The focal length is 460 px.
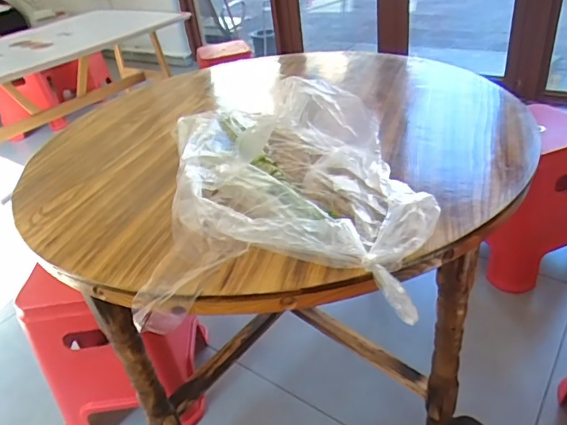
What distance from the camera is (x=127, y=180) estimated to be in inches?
34.82

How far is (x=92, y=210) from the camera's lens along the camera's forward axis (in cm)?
81.1

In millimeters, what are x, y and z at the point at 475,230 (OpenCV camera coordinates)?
(271, 25, 655)

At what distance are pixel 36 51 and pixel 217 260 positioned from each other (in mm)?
1573

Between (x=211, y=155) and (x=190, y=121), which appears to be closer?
(x=211, y=155)

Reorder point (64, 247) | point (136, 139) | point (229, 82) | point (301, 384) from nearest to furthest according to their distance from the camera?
point (64, 247) < point (136, 139) < point (301, 384) < point (229, 82)

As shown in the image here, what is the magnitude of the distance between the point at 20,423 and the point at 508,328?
149.5 centimetres

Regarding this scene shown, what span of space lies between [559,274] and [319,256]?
1.261 meters

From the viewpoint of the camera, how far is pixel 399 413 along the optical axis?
118.3cm

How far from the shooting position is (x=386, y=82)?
120.3 centimetres

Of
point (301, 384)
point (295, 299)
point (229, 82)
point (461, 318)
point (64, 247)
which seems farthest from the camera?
point (229, 82)

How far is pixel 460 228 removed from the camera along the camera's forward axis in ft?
2.149

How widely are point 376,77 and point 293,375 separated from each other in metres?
0.860

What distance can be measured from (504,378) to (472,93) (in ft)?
2.915

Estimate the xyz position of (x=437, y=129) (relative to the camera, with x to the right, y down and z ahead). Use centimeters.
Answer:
(30.8, -16.7, 93.1)

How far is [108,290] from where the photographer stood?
0.654m

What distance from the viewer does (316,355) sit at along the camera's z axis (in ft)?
4.373

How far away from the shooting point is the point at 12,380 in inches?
55.55

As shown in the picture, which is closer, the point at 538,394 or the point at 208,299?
the point at 208,299

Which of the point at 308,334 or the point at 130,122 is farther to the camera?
the point at 308,334

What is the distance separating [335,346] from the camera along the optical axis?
131.4cm

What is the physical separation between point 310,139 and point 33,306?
2.258ft

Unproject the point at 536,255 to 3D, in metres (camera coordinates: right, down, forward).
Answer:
(0.797, 0.135, 1.466)
